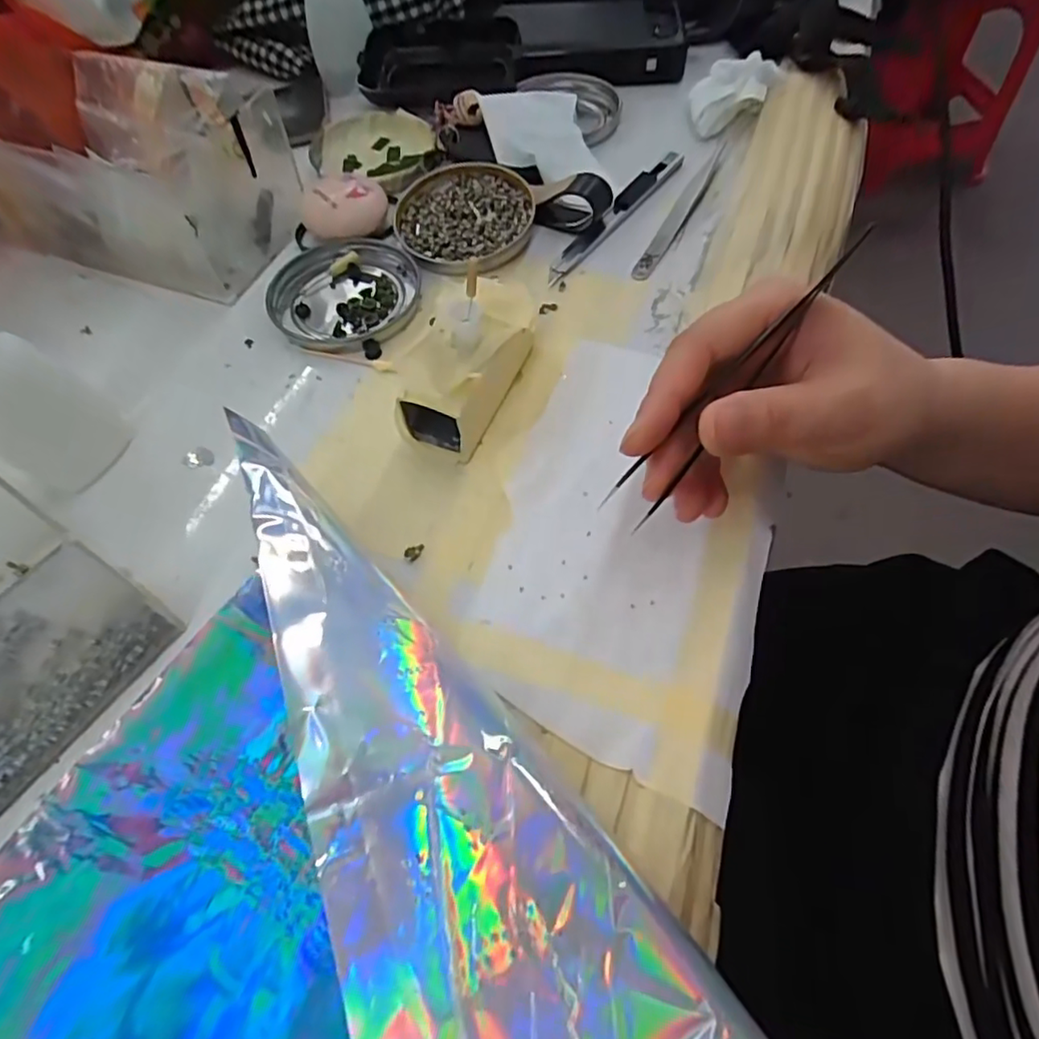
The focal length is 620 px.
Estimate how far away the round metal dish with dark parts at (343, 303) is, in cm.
33.0
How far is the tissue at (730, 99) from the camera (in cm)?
40.0
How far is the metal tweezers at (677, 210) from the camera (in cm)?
35.7
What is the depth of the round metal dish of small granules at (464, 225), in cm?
35.3
